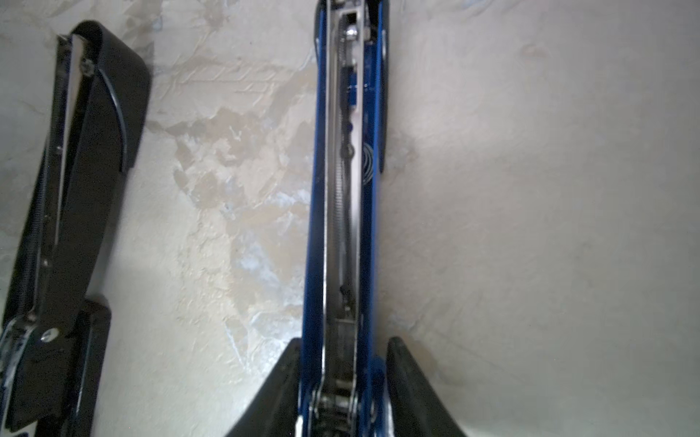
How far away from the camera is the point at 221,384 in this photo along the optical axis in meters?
0.120

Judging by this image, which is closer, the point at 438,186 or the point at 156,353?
the point at 438,186

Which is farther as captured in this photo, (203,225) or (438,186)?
(203,225)

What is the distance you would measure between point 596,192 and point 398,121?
78 mm

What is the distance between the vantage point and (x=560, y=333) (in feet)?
0.297

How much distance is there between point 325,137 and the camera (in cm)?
9.9

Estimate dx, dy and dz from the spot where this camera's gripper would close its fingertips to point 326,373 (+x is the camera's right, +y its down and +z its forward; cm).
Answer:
(-0.6, 0.2, -0.8)

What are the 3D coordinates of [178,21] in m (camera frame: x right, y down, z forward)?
(-0.097, -0.105, 0.142)

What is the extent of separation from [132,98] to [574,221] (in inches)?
8.54

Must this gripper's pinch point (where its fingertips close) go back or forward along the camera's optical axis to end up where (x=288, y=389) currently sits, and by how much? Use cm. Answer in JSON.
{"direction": "back", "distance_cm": 2.4}

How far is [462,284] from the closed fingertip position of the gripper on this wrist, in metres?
0.054

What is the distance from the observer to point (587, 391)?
3.45 inches

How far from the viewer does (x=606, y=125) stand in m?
0.092

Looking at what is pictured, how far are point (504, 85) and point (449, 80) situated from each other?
21 millimetres

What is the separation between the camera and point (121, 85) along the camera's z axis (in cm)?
12.9

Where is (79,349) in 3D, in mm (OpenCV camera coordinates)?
(-145, 68, 133)

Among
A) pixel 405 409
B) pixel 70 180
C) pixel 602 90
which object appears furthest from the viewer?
pixel 70 180

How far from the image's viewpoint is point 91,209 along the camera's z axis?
5.05 inches

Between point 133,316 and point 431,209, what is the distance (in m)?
0.165

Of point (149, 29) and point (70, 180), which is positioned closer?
point (70, 180)

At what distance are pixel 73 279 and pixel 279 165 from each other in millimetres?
120

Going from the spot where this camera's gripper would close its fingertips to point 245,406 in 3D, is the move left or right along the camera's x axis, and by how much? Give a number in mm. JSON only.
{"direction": "left", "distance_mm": 47}

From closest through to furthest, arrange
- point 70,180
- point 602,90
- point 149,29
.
1. point 602,90
2. point 70,180
3. point 149,29

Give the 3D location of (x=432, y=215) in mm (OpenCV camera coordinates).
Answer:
(36, 0, 103)

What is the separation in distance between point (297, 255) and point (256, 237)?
0.076ft

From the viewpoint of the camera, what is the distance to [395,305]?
0.342 ft

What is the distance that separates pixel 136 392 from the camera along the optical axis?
5.18 inches
